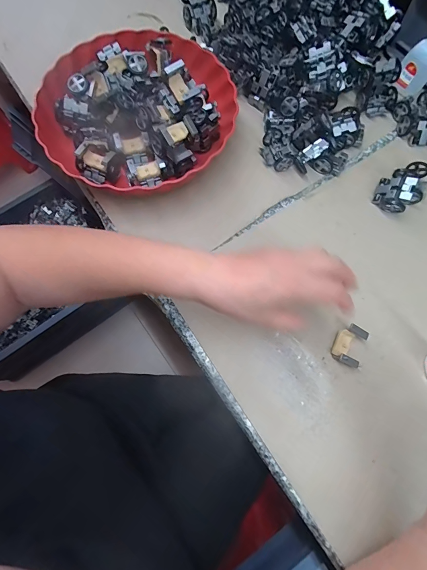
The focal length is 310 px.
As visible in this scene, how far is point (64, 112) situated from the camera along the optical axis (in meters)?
0.398

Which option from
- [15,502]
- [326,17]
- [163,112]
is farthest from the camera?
[326,17]

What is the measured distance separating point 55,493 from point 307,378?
0.819ft

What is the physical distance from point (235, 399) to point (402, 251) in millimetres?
273

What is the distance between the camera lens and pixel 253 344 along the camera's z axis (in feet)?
1.157

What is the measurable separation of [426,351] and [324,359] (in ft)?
0.380

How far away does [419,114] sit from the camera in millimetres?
421

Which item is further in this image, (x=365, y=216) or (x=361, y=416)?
(x=365, y=216)

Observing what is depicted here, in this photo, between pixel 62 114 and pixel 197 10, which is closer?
pixel 62 114

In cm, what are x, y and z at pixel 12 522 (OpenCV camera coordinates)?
(-10.6, 12.5, 16.5)

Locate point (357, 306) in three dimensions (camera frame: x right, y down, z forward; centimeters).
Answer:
(17.0, 2.5, 37.0)

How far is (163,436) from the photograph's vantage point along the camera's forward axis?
0.437 m

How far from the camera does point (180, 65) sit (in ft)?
1.169

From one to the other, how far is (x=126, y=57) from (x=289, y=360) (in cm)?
42.8

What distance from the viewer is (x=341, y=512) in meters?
0.309

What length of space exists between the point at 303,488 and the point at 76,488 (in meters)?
0.218

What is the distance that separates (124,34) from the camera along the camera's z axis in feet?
1.393

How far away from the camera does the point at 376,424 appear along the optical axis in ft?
1.073

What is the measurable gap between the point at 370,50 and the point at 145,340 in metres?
0.984

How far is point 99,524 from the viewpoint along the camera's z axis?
0.210m

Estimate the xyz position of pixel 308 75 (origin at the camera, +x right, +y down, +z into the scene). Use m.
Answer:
(0.126, -0.279, 0.418)

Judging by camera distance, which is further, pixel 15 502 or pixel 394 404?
pixel 394 404

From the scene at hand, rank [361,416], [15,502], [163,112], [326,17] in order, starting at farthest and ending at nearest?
[326,17] > [163,112] > [361,416] > [15,502]
